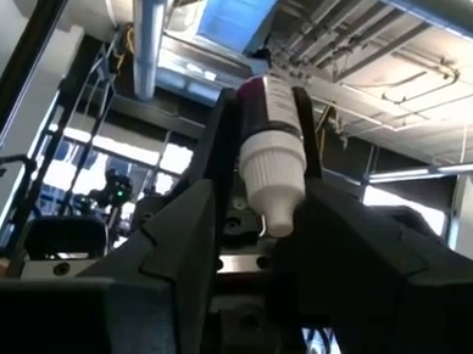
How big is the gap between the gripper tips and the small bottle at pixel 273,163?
From the end effector fingertips to the small bottle at pixel 273,163 it is 1.3 cm.
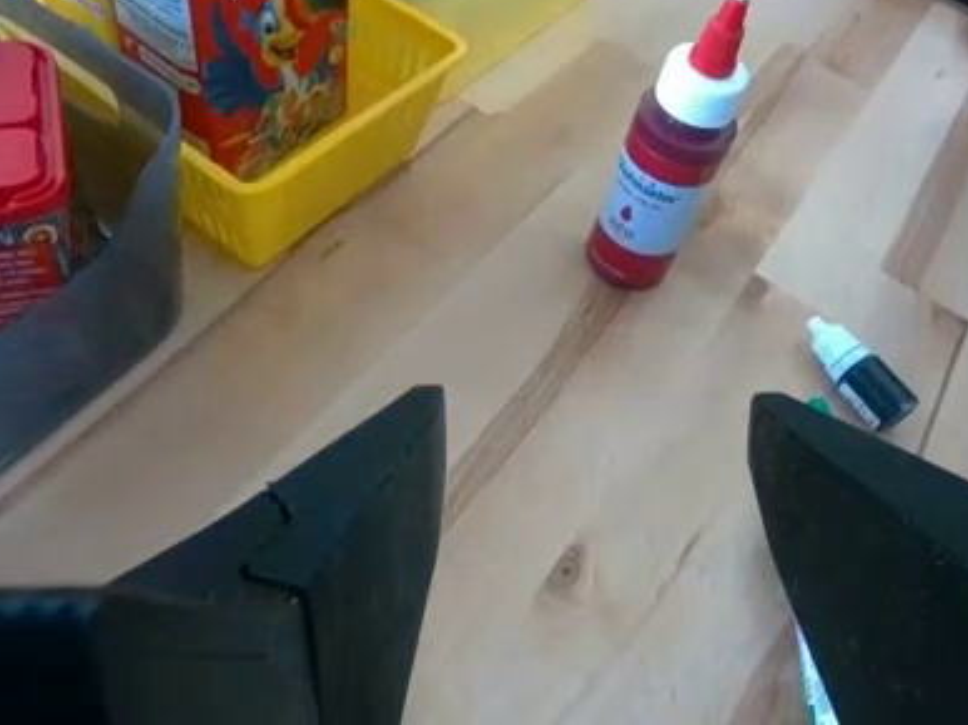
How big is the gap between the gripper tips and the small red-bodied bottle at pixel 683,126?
From the end effector fingertips to the small red-bodied bottle at pixel 683,126 it is 16.9 cm.
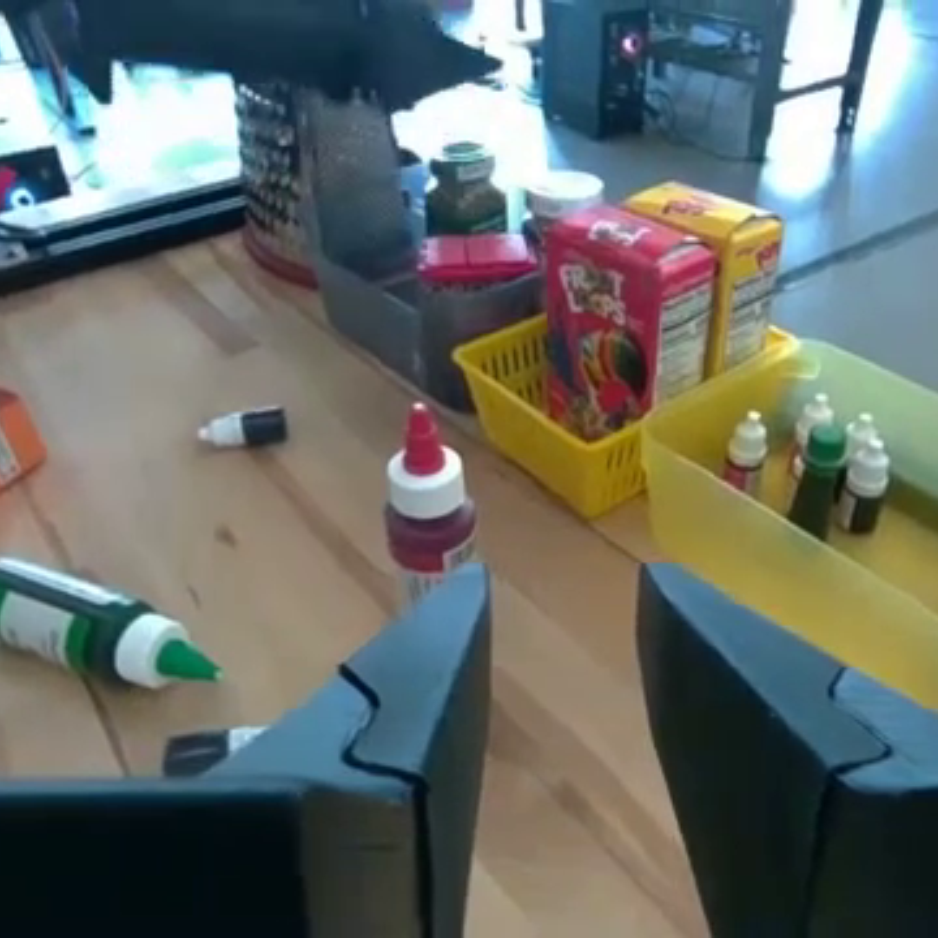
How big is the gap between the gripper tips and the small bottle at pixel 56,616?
From the end effector fingertips to the small bottle at pixel 56,616 it is 29.8 cm.
